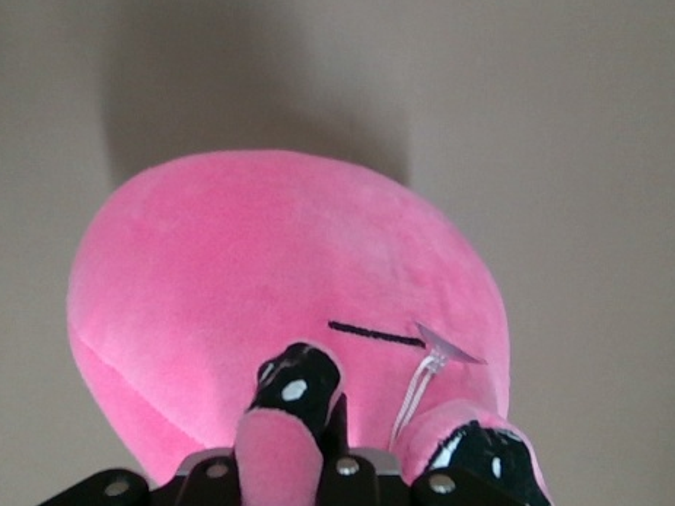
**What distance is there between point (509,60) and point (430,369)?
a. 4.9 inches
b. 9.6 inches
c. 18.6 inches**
b

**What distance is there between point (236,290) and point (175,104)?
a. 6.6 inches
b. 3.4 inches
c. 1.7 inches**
a

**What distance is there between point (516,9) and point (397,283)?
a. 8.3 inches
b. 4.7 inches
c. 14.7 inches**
a

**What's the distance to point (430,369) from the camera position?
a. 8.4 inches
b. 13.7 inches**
a

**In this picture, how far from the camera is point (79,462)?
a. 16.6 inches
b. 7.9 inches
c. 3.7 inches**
a

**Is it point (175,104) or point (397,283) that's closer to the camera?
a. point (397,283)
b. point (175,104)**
a

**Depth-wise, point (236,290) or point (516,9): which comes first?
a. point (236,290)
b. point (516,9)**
a

